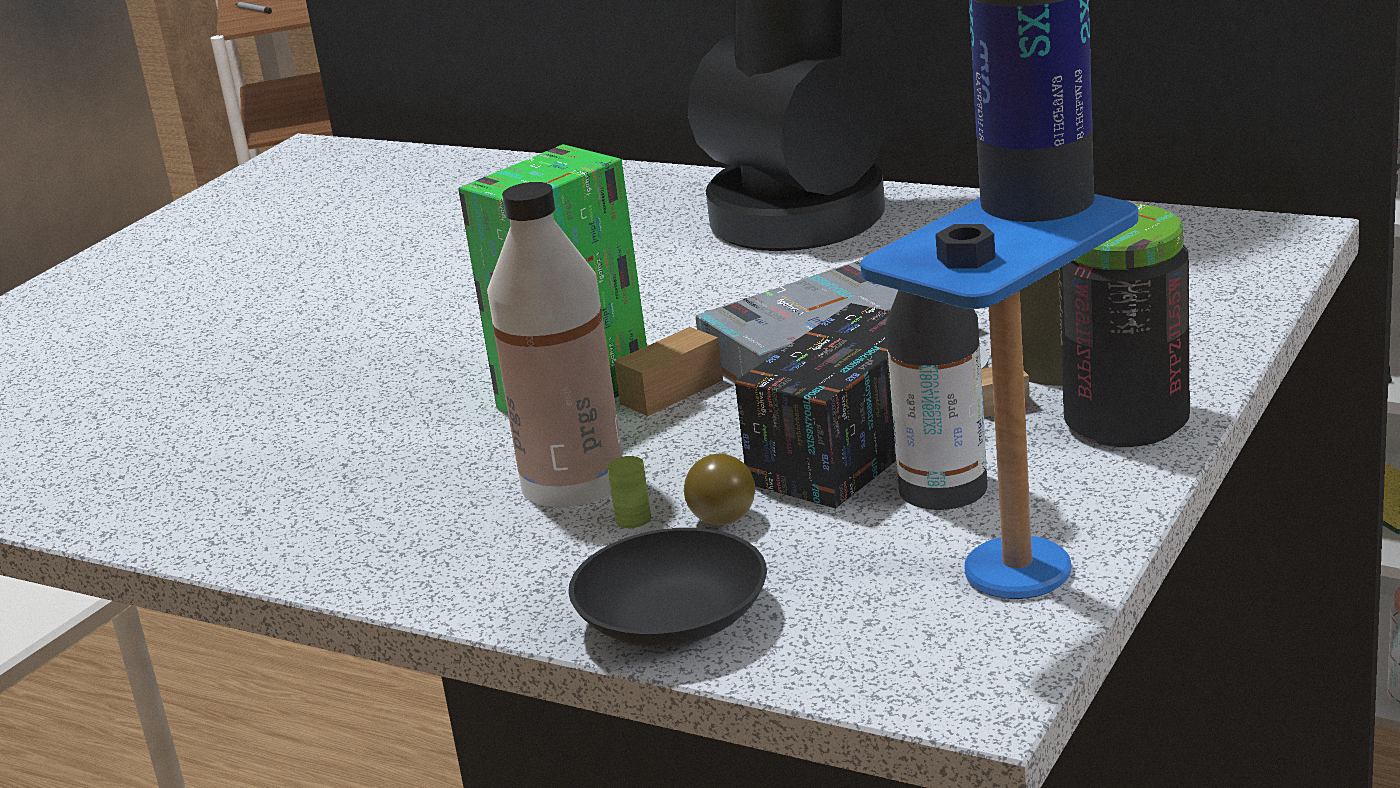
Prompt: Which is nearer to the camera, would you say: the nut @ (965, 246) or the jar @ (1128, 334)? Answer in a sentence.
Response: The nut is in front.

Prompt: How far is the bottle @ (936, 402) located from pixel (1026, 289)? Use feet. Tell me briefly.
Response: roughly 0.6 ft

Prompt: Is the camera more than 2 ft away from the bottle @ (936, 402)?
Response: Yes

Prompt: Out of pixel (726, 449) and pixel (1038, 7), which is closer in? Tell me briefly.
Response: Pixel (1038, 7), by the look of it.

